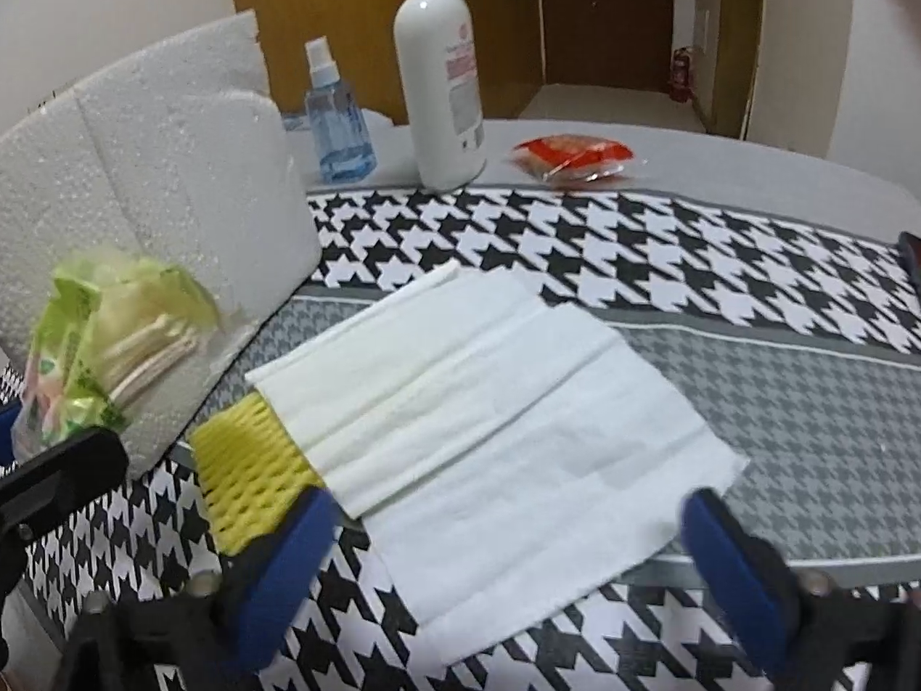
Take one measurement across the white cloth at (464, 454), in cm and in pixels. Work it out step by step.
True size ~ 11.5 cm
Edges: (362, 523), (628, 346)
Apparent size = sqrt((628 - 362)**2 + (523 - 346)**2) = 320 px
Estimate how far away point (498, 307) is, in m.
0.18
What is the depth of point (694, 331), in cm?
19.0
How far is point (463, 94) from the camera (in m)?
0.26
